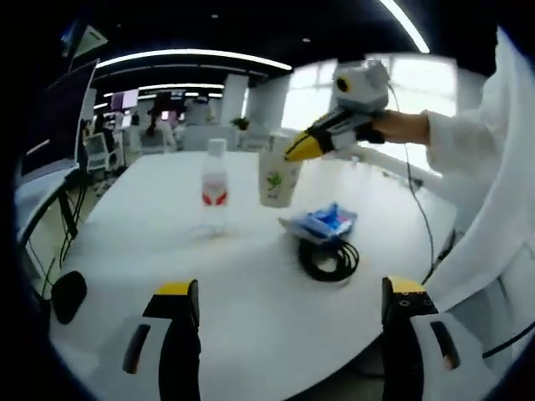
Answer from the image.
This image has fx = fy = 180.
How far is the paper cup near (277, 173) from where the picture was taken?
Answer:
25.0 centimetres
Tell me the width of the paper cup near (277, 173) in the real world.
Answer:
5.6 centimetres
